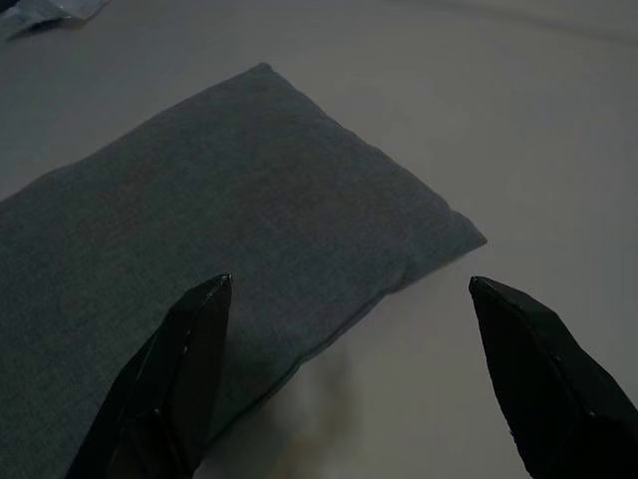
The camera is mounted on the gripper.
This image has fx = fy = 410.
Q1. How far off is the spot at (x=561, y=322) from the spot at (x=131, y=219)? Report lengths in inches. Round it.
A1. 10

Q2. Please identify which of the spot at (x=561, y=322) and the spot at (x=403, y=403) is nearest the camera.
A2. spot at (x=561, y=322)

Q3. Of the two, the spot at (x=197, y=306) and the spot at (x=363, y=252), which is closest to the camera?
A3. spot at (x=197, y=306)

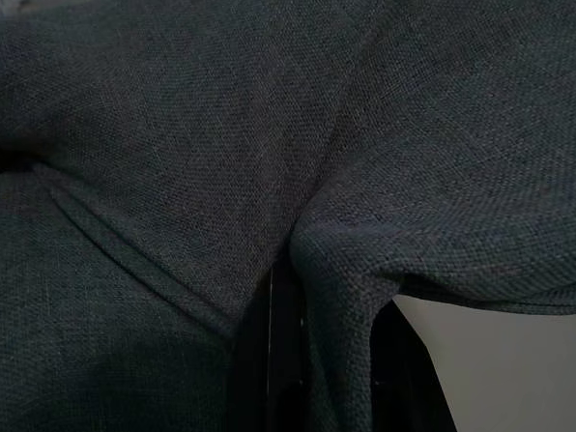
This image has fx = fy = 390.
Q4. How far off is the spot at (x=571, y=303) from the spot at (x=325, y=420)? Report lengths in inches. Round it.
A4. 2

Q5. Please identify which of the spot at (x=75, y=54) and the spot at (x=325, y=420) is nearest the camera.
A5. spot at (x=325, y=420)

